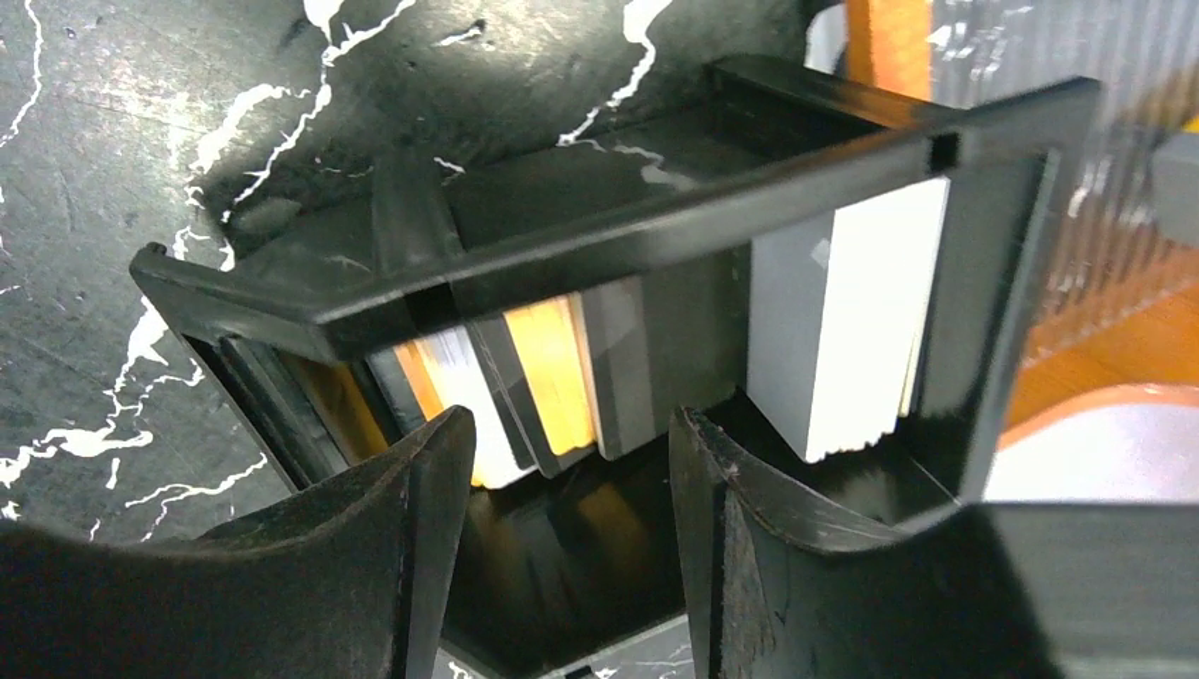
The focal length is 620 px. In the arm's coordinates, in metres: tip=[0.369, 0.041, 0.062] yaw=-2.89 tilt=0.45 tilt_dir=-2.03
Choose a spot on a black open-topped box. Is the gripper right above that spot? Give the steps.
Black open-topped box: at (614, 219)
Going straight down, the gripper lands at: (538, 352)
Offset right in the image ≈ 0.000 m
Offset up in the image ≈ 0.060 m
Image right, in the arm's axes = (cos(yaw), sin(yaw)) = (cos(-2.89), sin(-2.89)) = (-0.969, -0.249)
Image up, in the arm's axes = (-sin(yaw), cos(yaw)) = (0.249, -0.969)
Move = offset right × image right + offset up × image up = 0.000 × (-0.969, -0.249) + 0.060 × (0.249, -0.969) = (0.015, -0.058) m
Goal = tip + move = (0.369, 0.041) + (0.015, -0.058) = (0.384, -0.017) m
Distance to move = √(0.015² + (-0.058)²) = 0.060 m
Lined up (within 0.02 m)? 0.060 ≥ 0.02, so no
